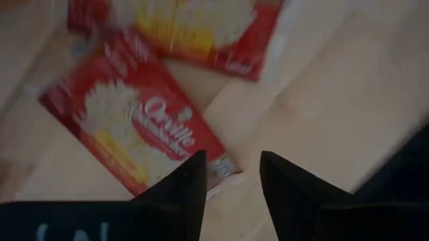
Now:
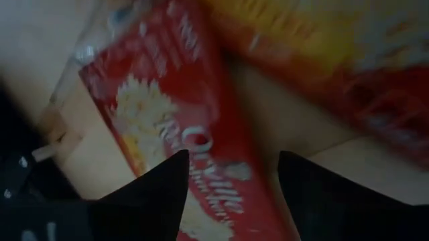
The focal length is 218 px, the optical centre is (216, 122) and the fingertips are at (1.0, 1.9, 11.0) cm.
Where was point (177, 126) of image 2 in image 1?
[141, 104]
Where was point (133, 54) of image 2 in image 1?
[100, 68]
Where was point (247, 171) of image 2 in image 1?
[189, 110]
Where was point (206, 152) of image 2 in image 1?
[163, 113]
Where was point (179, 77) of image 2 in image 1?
[137, 74]
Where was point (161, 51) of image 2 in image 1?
[122, 61]
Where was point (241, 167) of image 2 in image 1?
[186, 110]
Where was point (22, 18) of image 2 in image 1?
out of view
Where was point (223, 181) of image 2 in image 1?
[178, 126]
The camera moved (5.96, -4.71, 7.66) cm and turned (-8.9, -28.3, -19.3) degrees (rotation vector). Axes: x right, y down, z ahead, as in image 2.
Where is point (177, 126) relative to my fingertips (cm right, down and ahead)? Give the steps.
In image 1: (141, 104)
Lens distortion: small
With the camera's turn undone = (141, 104) rotated by (8.9, 28.3, 19.3) degrees = (265, 65)
Parallax in x = 265 − 177 = 88 px
Pixels from centre = 265 − 216 = 49 px
Depth = (focal length × move right − pixels from centre × move ahead) ÷ parallax = (218 × 5.96 − 49 × 7.66) ÷ 88 = (1299.28 − 375.34) ÷ 88 = 923.94 ÷ 88 = 10.5 cm
Right of the camera = (x − centre x) × depth ÷ focal length = (177 − 216) × 10.5 ÷ 218 = -1.9 cm
Down from the camera = (y − centre y) × depth ÷ focal length = (126 − 122) × 10.5 ÷ 218 = 0.2 cm
From the fingertips = (right, down, depth) − fingertips = (-1.9, 0.2, 10.5) − (1.0, 1.9, 11.0) = (-2.9, -1.7, -0.5) cm
Would the fingertips close on that exact spot? maybe
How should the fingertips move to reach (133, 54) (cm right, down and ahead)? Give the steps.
In image 1: (100, 68)
Lens distortion: small
With the camera's turn undone = (100, 68) rotated by (8.9, 28.3, 19.3) degrees = (240, 21)
Parallax in x = 240 − 133 = 107 px
Pixels from centre = 240 − 216 = 24 px
Depth = (focal length × move right − pixels from centre × move ahead) ÷ parallax = (218 × 5.96 − 24 × 7.66) ÷ 107 = (1299.28 − 183.84) ÷ 107 = 1115.44 ÷ 107 = 10.4 cm
Right of the camera = (x − centre x) × depth ÷ focal length = (133 − 216) × 10.4 ÷ 218 = -4.0 cm
Down from the camera = (y − centre y) × depth ÷ focal length = (54 − 122) × 10.4 ÷ 218 = -3.2 cm
From the fingertips = (right, down, depth) − fingertips = (-4.0, -3.2, 10.4) − (1.0, 1.9, 11.0) = (-5.0, -5.1, -0.6) cm
Would the fingertips close on that exact spot? no
